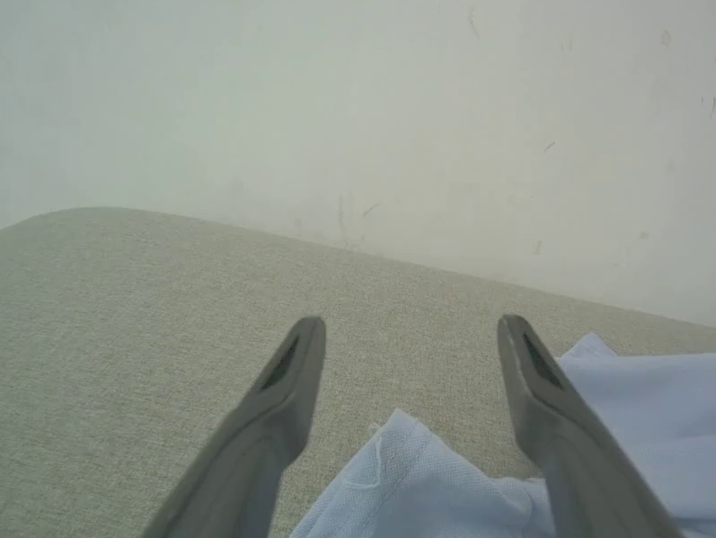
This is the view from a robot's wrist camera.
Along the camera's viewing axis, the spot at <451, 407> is 263 mm out.
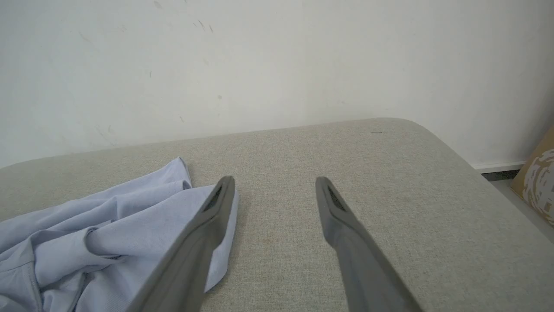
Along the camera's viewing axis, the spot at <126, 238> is 224 mm out.
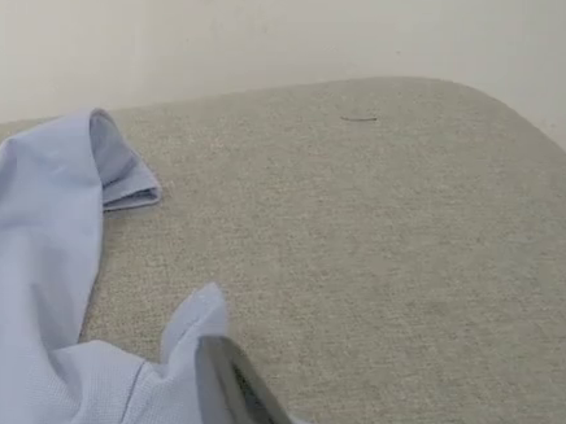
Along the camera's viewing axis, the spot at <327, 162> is 395 mm out.
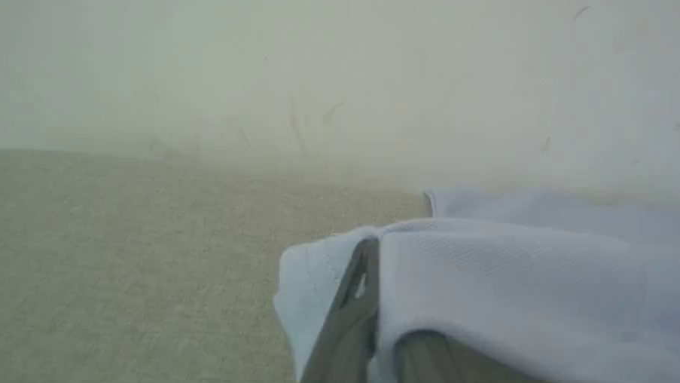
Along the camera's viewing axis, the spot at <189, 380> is 176 mm out.
